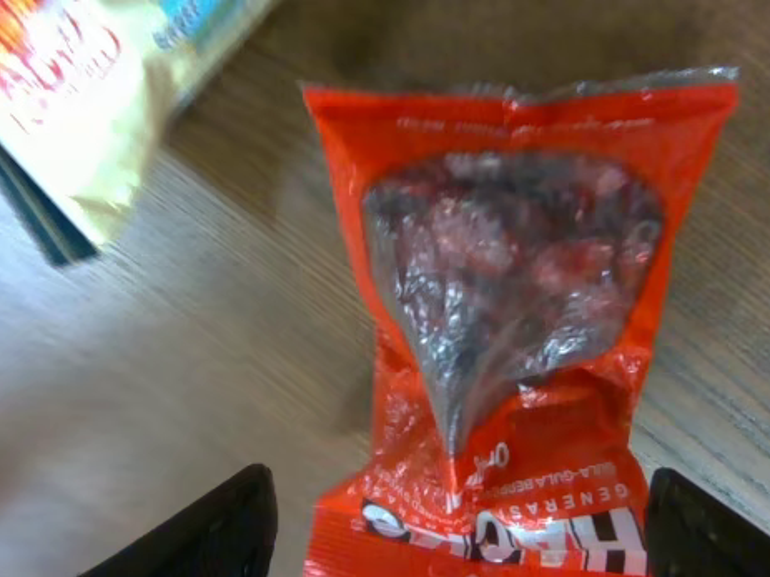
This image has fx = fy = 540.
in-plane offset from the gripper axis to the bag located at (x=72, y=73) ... left by 10.3 centimeters and up by 6.6 centimeters
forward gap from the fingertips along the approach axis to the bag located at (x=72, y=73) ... 8.2 centimeters
